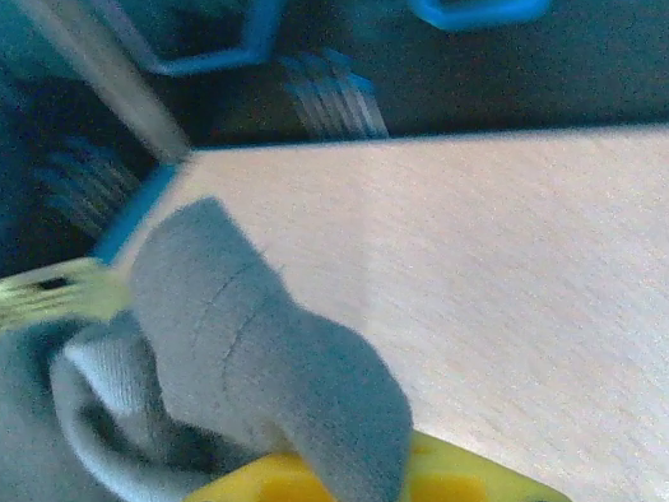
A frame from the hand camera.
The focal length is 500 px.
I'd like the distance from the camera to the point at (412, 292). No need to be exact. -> That's 52 cm.
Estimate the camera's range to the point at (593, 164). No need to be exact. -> 53 cm.
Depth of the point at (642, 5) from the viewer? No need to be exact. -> Close to 45 cm.
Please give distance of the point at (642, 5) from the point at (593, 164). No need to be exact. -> Somewhere around 16 cm.
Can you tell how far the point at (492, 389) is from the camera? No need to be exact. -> Estimated at 42 cm.
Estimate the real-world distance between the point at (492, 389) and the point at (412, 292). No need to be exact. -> That's roughly 14 cm.
